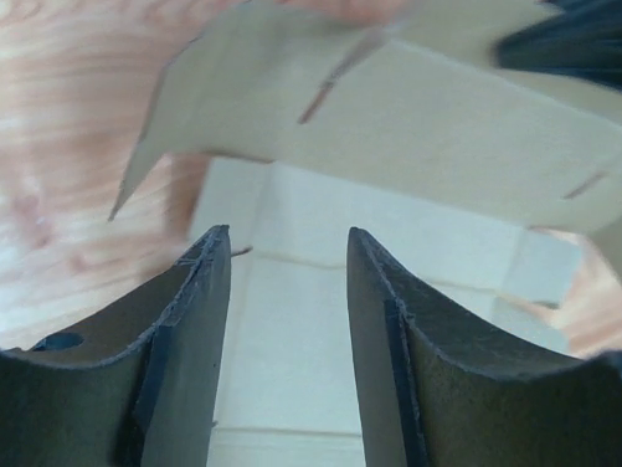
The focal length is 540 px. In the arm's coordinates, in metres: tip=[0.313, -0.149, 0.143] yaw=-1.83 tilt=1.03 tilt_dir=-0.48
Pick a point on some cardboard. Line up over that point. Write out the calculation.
Cardboard: pixel (529, 149)
Where the gripper would land: (194, 232)
Error right in the image ≈ 0.159 m
Error up in the image ≈ 0.043 m
Image right, in the arm's axes = (cos(yaw), sin(yaw)) = (cos(-1.83), sin(-1.83)) = (-0.256, -0.967)
Image up, in the arm's axes = (-sin(yaw), cos(yaw)) = (0.967, -0.256)
Move = error right * image right + error up * image up = 0.159 * (-0.256, -0.967) + 0.043 * (0.967, -0.256) = (0.001, -0.165) m
Target = tip + move = (0.313, -0.149) + (0.001, -0.165) = (0.314, -0.314) m
Distance to move = sqrt(0.001^2 + (-0.165)^2) = 0.165 m
Lined up before moving (within 0.02 m)? 0.165 >= 0.02, so no
